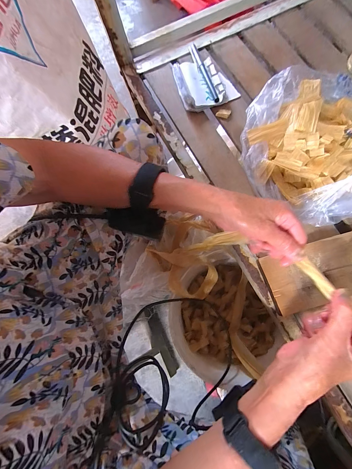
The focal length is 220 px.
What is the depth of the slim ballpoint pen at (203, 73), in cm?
40.7
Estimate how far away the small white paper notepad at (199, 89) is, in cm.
40.0
